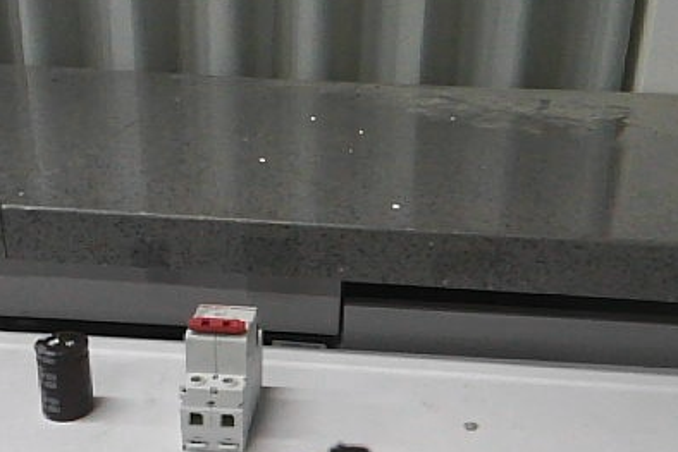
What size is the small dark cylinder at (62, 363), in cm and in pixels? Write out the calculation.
Real size ≈ 5.2 cm
Edge pixels: (59, 332), (69, 419)
Size in the image = √((69 - 59)² + (419 - 332)²) = 88 px
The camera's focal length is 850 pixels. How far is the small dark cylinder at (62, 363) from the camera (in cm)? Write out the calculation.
Depth = focal length × real size / size in the image = 850 × 5.2 / 88 = 50.2 cm
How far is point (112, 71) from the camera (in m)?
1.071
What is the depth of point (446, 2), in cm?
101.7
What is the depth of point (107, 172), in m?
0.650
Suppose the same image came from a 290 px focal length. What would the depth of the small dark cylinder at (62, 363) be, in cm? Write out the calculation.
Depth = focal length × real size / size in the image = 290 × 5.2 / 88 = 17.1 cm
